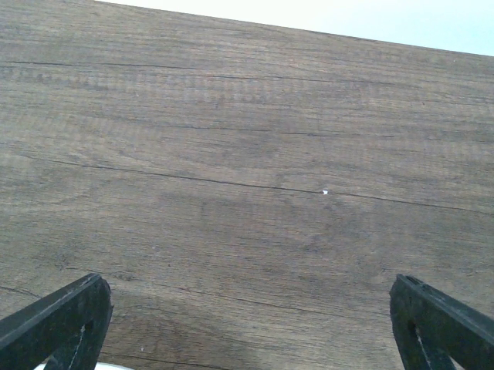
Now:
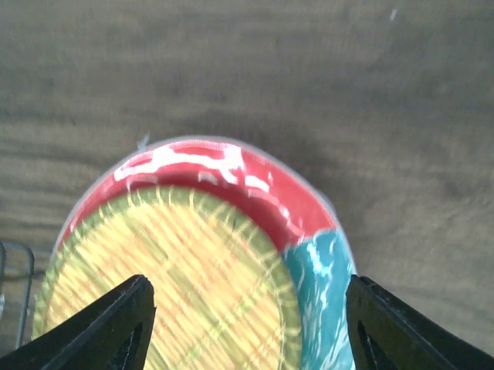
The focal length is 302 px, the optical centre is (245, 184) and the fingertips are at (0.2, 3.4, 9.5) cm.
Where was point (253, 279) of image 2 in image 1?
out of view
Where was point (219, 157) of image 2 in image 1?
out of view
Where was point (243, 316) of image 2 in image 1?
out of view
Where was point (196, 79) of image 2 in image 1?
[96, 245]
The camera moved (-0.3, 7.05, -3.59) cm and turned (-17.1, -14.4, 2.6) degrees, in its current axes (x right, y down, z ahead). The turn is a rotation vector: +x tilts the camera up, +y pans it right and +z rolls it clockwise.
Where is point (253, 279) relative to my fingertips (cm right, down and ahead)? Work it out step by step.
Match in image 1: out of view, so can't triangulate
Depth by eye ≈ 18.5 cm
Right of the camera = (x - centre x) · depth / focal length = (253 - 245) · 18.5 / 302 = 0.5 cm
Down from the camera = (y - centre y) · depth / focal length = (279 - 184) · 18.5 / 302 = 5.8 cm
From the fingertips = (right, down, depth) - fingertips = (0.5, 5.8, 18.5) - (0.2, 3.4, 9.5) = (0.3, 2.4, 9.0) cm
Between the fingers? no
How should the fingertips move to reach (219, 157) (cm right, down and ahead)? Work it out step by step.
Match in image 1: out of view, so can't triangulate
Depth by eye ≈ 20.4 cm
Right of the camera = (x - centre x) · depth / focal length = (219 - 245) · 20.4 / 302 = -1.8 cm
Down from the camera = (y - centre y) · depth / focal length = (157 - 184) · 20.4 / 302 = -1.8 cm
From the fingertips = (right, down, depth) - fingertips = (-1.8, -1.8, 20.4) - (0.2, 3.4, 9.5) = (-2.0, -5.2, 10.9) cm
Between the fingers? no
